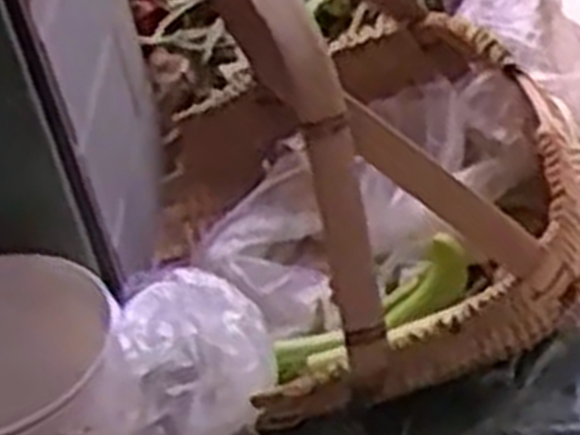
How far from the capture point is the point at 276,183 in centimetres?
126.2

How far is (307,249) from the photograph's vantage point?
1248 millimetres

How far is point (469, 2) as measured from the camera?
134.3cm

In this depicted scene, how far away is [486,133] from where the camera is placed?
122.4cm

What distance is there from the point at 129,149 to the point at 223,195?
0.107 metres

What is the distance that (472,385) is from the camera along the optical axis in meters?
1.042

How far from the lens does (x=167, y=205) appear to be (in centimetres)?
129.1

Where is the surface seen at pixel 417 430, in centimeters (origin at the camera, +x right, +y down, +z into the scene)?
(10.1, 17.1, 102.0)

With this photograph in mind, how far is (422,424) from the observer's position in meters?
1.024

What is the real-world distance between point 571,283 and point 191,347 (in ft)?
0.998

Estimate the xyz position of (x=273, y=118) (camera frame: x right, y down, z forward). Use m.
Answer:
(-0.014, -0.094, 1.256)

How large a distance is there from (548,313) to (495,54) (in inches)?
11.24

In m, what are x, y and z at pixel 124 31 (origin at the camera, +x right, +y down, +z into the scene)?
(-0.149, -0.171, 1.248)

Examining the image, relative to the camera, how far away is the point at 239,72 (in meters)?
1.361

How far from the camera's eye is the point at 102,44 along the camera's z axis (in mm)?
1173
